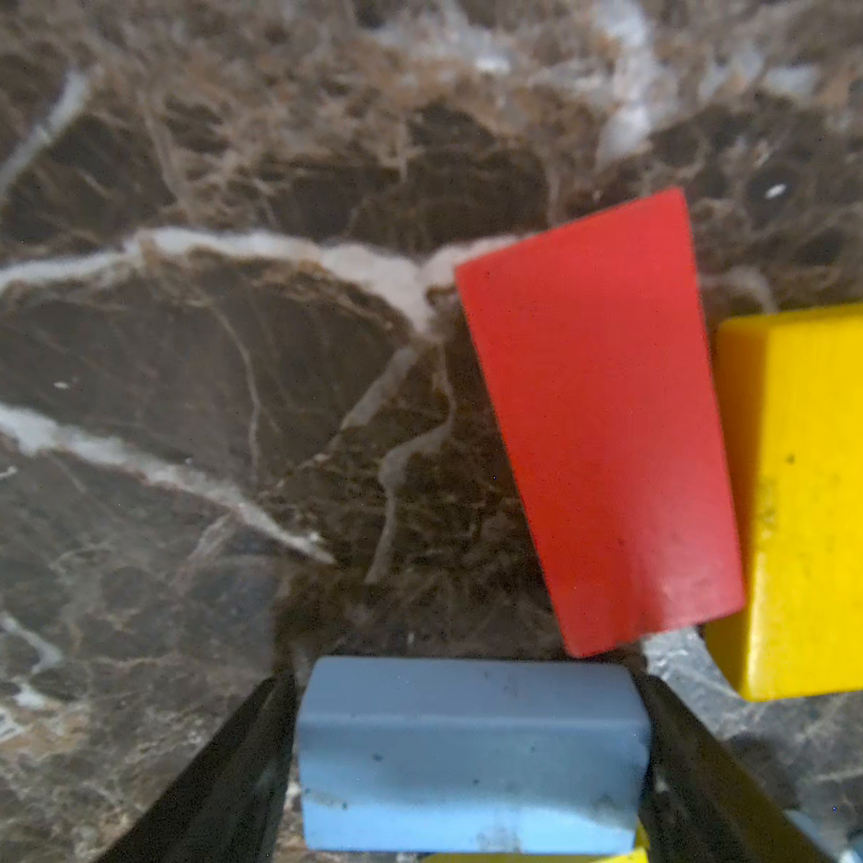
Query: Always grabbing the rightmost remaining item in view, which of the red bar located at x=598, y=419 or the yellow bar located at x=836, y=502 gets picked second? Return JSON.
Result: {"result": "the red bar"}
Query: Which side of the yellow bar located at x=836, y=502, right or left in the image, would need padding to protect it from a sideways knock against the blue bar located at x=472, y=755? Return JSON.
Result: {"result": "left"}
